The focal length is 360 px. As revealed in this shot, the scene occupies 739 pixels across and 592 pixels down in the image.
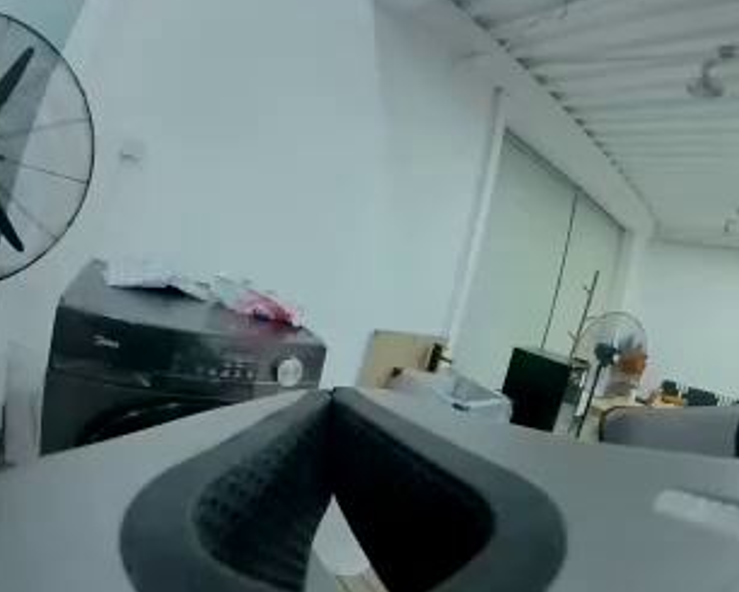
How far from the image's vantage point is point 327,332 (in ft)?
5.779

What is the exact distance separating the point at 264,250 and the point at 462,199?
126.9 centimetres

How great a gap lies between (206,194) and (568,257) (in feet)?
11.503

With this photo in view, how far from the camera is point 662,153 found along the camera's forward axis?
2.681 meters

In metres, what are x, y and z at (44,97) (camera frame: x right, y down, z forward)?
(-0.932, -0.520, 0.699)

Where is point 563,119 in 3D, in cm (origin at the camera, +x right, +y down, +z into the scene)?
(165.9, -138.9, 262.2)

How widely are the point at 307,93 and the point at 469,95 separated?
1150 mm

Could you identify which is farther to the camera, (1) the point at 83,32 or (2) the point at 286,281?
(2) the point at 286,281

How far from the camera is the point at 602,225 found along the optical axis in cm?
402.4

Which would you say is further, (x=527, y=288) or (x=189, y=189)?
(x=527, y=288)

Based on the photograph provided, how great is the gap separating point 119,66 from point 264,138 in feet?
2.072

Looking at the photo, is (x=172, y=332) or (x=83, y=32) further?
(x=83, y=32)

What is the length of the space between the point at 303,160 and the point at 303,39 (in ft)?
1.807

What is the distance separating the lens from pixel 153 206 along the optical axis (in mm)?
1173

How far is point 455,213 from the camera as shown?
211.9 cm

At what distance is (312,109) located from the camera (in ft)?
4.686

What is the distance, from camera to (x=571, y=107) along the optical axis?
8.232 feet

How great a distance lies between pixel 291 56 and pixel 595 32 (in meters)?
1.763

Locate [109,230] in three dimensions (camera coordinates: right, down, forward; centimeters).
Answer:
(-93.1, -19.8, 110.8)

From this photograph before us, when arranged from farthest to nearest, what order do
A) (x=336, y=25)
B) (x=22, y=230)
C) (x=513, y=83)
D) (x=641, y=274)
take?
(x=641, y=274), (x=513, y=83), (x=336, y=25), (x=22, y=230)

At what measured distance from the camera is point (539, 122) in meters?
2.476

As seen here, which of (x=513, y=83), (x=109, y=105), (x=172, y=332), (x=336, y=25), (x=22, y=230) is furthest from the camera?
(x=513, y=83)

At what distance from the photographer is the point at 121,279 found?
757mm
